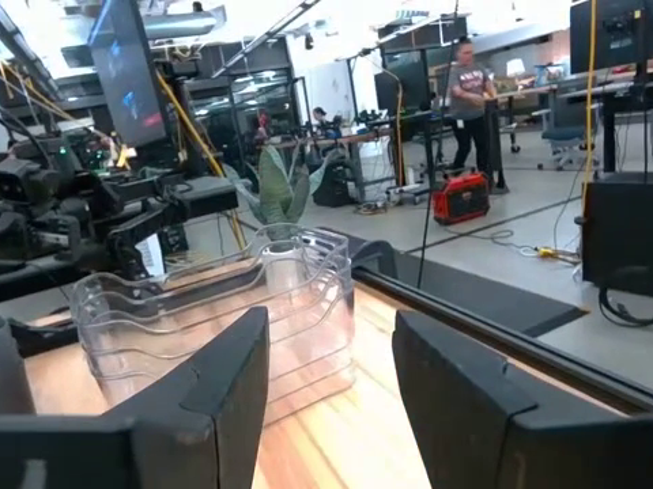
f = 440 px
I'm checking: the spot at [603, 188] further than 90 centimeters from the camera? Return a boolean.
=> true
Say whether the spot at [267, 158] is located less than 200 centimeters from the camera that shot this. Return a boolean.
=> true
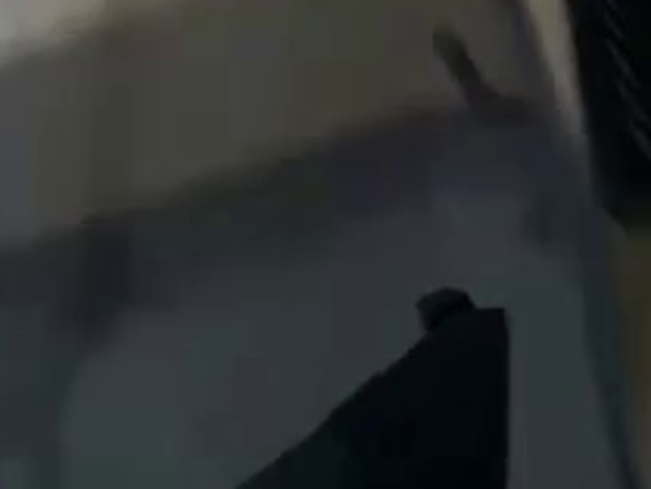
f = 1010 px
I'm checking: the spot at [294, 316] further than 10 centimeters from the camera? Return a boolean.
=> true
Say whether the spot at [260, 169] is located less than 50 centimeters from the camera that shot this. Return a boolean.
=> true
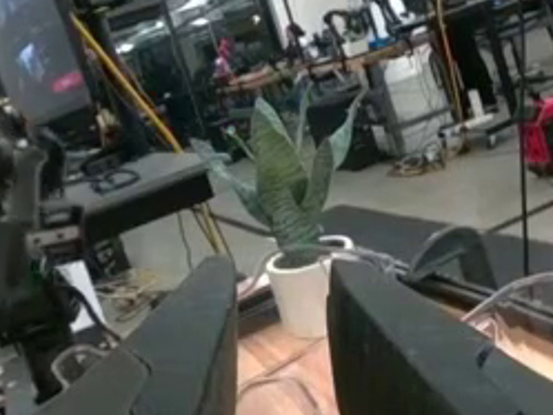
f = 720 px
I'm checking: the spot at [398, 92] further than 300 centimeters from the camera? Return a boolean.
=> true
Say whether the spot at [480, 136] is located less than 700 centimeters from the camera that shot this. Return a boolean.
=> true
